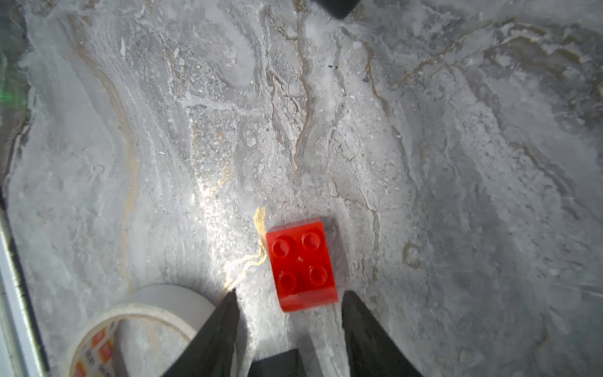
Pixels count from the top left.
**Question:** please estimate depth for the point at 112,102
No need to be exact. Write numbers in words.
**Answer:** fourteen centimetres

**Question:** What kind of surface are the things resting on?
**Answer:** They are on a shiny grey surface with a marbled pattern of white and brown veins.

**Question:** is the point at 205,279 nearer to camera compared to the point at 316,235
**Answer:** no

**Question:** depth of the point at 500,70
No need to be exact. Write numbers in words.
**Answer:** twelve centimetres

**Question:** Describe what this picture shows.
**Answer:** A red toy brick with four studs lies on a grey marbled surface in front of dark gripper fingers, with part of a white ring-shaped object at the lower left.

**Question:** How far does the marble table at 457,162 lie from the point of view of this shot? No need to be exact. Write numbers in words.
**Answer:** twelve centimetres

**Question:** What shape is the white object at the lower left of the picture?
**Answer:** A round ring

